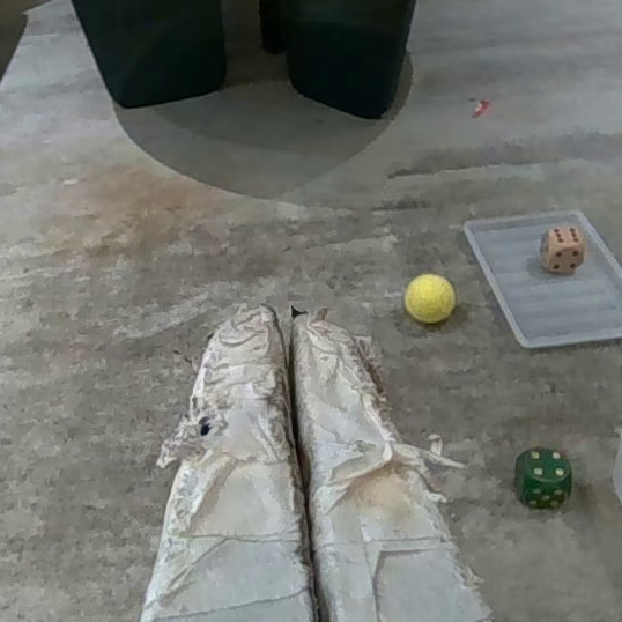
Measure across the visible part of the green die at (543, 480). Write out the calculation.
Real size ≈ 6.5 cm
Edges: (543, 448), (543, 509)
Apparent size = 509 - 448 = 61 px
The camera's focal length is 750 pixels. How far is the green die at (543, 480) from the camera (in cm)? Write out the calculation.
Distance = focal length * real size / apparent size = 750 * 6.5 / 61 = 79.9 cm
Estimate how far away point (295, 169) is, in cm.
129.3
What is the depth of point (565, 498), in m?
0.808
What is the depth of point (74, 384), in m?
1.021
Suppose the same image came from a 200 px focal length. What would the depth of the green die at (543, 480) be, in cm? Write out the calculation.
Distance = focal length * real size / apparent size = 200 * 6.5 / 61 = 21.3 cm
